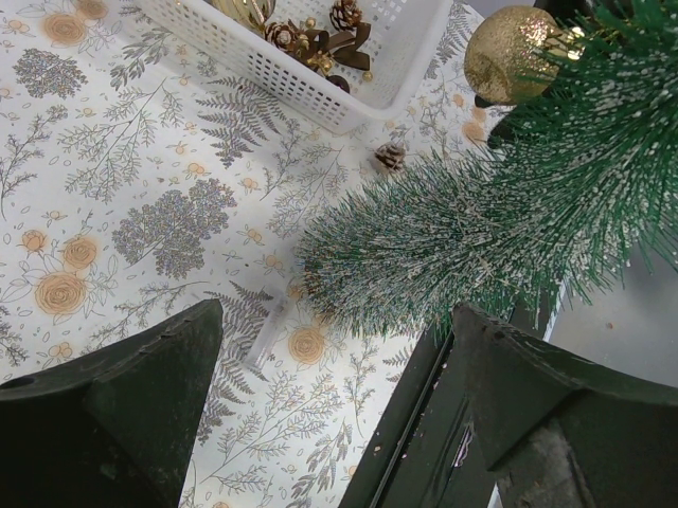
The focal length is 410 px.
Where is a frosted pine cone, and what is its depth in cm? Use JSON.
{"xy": [344, 16], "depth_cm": 53.7}
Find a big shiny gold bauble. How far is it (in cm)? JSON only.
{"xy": [502, 55], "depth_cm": 15.9}
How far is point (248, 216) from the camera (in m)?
0.46
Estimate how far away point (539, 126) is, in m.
0.16
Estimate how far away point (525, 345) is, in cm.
10.1
